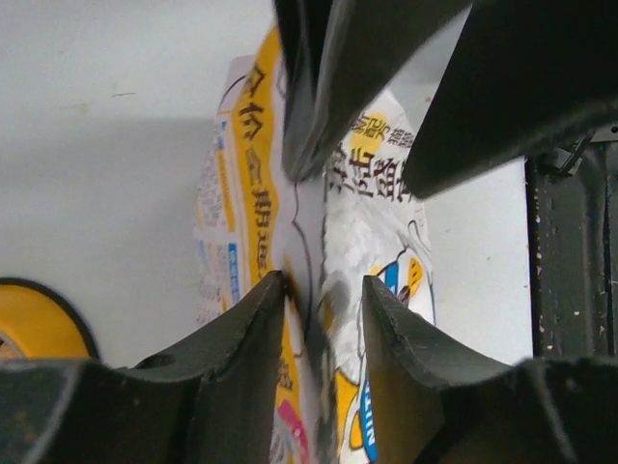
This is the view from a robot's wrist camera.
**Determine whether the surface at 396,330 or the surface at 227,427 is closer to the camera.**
The surface at 227,427.

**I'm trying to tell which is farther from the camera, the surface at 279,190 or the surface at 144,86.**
The surface at 144,86.

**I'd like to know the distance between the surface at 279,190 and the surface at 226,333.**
0.075 metres.

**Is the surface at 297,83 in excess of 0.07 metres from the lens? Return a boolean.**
True

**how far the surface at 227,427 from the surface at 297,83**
0.084 metres.

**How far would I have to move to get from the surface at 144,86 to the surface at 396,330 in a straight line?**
0.420 metres.

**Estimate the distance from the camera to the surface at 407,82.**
0.385 metres.

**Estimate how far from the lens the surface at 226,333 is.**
0.092 metres.

